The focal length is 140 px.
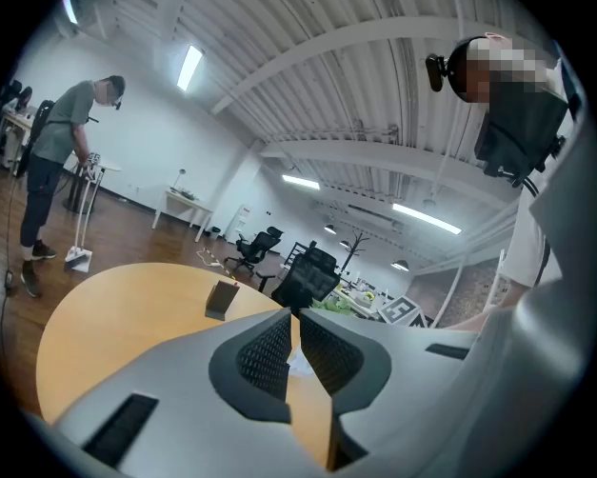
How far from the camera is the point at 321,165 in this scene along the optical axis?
3.422 meters

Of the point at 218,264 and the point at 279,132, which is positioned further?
the point at 279,132

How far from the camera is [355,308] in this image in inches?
70.48

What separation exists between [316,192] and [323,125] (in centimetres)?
252.9

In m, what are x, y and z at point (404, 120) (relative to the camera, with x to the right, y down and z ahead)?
(1.333, -1.468, 1.233)

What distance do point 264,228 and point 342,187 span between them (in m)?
3.061

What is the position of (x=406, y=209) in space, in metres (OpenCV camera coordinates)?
(1.836, -0.499, 2.100)

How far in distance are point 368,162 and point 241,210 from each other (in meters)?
3.436

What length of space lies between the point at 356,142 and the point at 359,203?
2048mm

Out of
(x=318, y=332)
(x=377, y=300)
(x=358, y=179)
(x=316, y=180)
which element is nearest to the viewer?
(x=318, y=332)

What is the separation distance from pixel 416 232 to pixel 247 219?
507.1 centimetres

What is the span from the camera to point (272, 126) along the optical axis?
2672mm

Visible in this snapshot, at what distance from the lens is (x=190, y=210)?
10.128 ft

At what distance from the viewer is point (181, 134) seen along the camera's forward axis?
214.2cm

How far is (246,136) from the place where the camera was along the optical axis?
3.244 meters

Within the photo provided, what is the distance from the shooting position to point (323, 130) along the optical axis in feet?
7.259

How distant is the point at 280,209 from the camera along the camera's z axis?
17.834ft

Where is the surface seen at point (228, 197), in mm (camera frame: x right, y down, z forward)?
(-1884, -1103, 3527)

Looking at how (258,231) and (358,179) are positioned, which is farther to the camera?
(258,231)

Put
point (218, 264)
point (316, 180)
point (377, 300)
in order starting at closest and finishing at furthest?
point (377, 300)
point (218, 264)
point (316, 180)

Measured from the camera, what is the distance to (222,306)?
19.80 inches

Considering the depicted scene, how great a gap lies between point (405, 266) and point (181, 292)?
17.243ft
